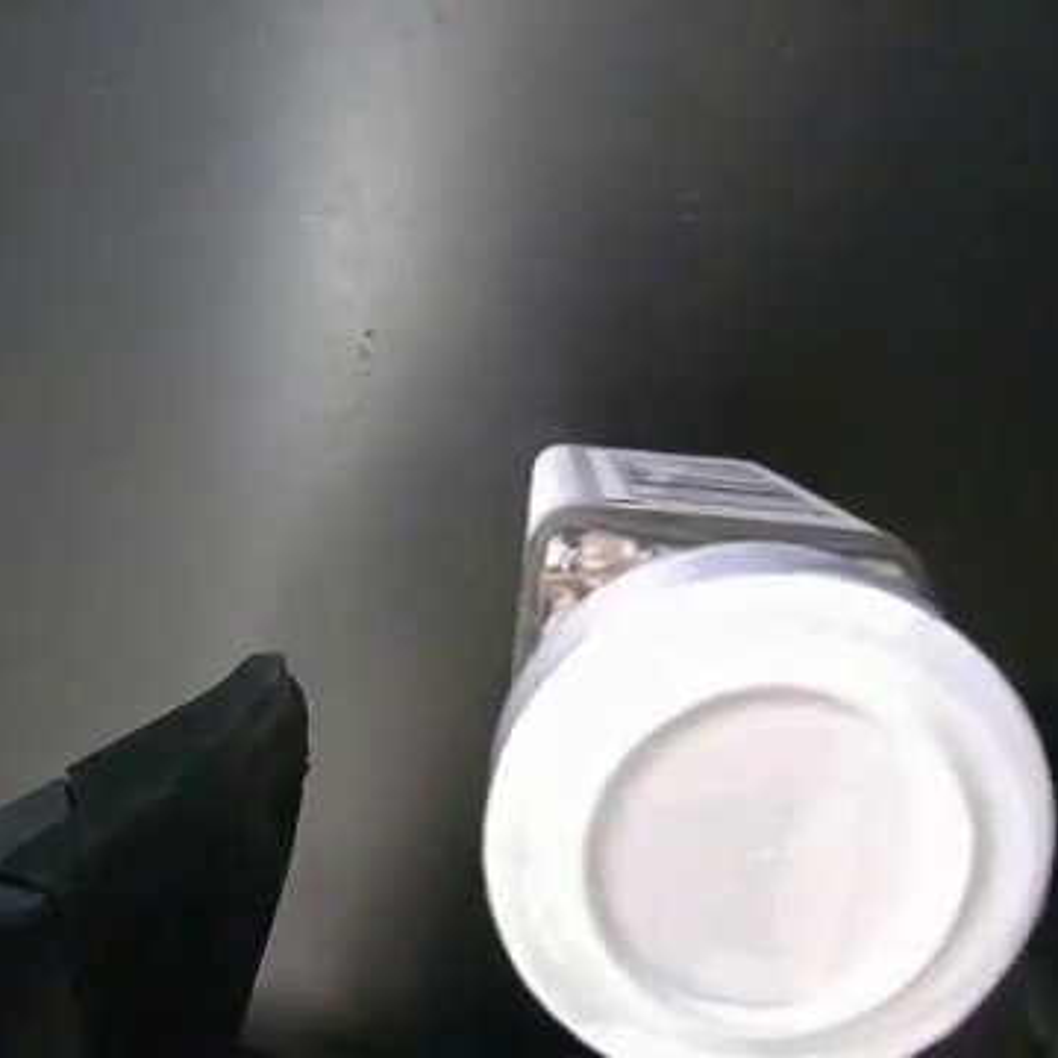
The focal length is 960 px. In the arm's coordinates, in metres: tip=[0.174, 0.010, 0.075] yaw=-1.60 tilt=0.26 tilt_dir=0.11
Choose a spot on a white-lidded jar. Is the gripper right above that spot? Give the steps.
White-lidded jar: pixel (768, 809)
Where the gripper would land: (608, 704)
Gap right in the image ≈ 0.010 m
Gap up in the image ≈ 0.001 m
Image right, in the arm's axes = (cos(yaw), sin(yaw)) = (cos(-1.60), sin(-1.60)) = (-0.029, -1.000)
Image up, in the arm's axes = (-sin(yaw), cos(yaw)) = (1.000, -0.029)
Move = gap right · image right + gap up · image up = 0.010 · (-0.029, -1.000) + 0.001 · (1.000, -0.029) = (0.001, -0.010) m
Goal = tip + move = (0.174, 0.010) + (0.001, -0.010) = (0.175, 0.000) m
Distance to move = √(0.001² + (-0.010)²) = 0.010 m
Lined up (within 0.02 m)? 0.010 < 0.02, so yes
